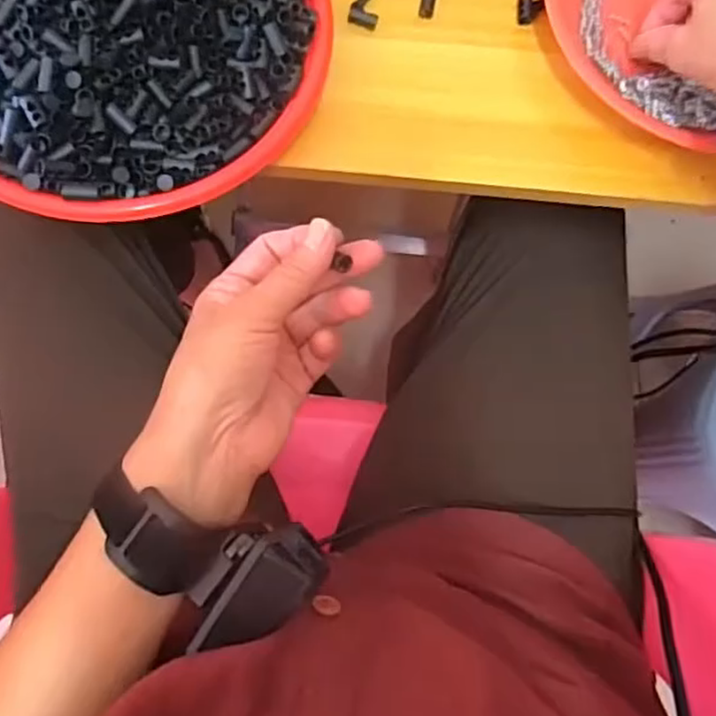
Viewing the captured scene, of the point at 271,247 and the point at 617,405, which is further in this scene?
the point at 617,405

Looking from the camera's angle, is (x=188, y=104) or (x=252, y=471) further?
(x=188, y=104)

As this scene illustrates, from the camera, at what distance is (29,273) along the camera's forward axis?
1.397 ft

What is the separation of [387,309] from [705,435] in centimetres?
38.8

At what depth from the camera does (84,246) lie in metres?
0.432

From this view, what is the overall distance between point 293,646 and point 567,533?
23.6cm

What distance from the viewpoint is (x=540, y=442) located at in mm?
492

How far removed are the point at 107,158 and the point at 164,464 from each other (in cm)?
16.8

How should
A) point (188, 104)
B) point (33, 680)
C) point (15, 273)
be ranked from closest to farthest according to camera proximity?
point (33, 680)
point (188, 104)
point (15, 273)

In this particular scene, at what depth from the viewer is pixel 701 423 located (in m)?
0.639

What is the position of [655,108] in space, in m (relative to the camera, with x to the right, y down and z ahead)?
(0.172, -0.147, 0.415)

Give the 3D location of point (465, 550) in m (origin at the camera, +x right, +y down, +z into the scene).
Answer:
(0.061, 0.110, 0.431)

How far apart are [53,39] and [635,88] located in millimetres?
333

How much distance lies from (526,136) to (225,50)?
19.4 cm

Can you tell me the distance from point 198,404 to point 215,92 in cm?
18.7

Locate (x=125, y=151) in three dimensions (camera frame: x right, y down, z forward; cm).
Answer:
(-12.4, -11.0, 34.9)

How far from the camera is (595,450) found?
0.485m

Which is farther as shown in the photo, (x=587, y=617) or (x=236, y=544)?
(x=587, y=617)

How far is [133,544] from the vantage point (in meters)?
0.284

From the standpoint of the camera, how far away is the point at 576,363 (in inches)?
19.25

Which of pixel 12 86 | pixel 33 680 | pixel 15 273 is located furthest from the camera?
pixel 15 273

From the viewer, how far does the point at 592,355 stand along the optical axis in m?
0.489

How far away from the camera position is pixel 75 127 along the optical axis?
0.336 metres
